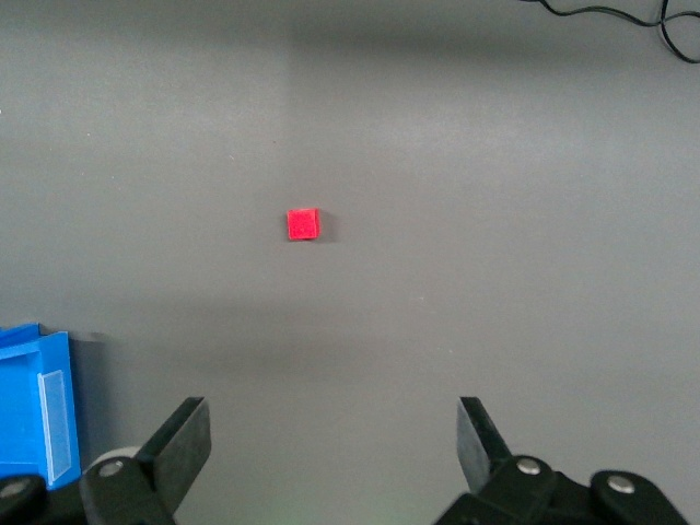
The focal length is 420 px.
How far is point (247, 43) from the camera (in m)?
0.54
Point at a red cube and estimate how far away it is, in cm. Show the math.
Pixel: (302, 221)
Edge pixels: (287, 225), (319, 223)
Size in pixels = √((319 - 287)² + (225 - 223)²) = 32 px
True size ≈ 4.1 cm
Distance = focal length × true size / size in pixels = 420 × 4.1 / 32 = 53.8 cm
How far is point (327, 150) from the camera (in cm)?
55.8
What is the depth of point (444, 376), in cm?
60.6
